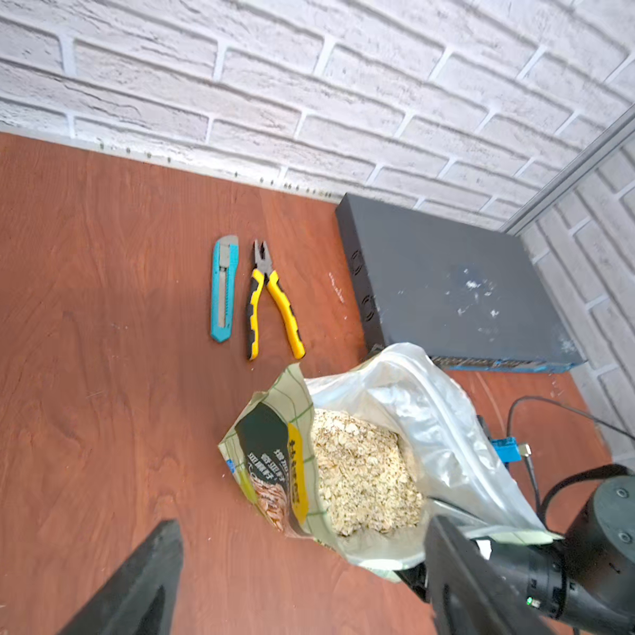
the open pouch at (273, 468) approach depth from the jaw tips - 10.7 cm.
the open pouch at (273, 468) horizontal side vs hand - Left.
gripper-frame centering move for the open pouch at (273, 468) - 2.2 cm left, 9.4 cm down.
